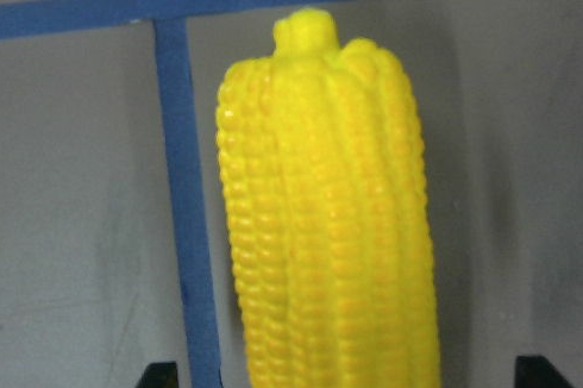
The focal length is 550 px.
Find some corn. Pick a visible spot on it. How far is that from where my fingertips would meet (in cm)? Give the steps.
Where the fingertips would meet: pixel (343, 372), depth ≈ 16.0 cm
Corn: pixel (321, 146), depth ≈ 11.9 cm
Ahead = object depth - fingertip depth = 11.9 - 16.0 = -4.1 cm
Right of the fingertips ≈ -0.8 cm
Down from the fingertips ≈ -6.3 cm
Total distance = √(ahead² + right² + down²) = √((-4.1)² + (-0.8)² + (-6.3)²) = 7.6 cm
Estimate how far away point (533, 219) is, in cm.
16.4
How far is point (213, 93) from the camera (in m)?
0.163
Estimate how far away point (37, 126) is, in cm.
16.5
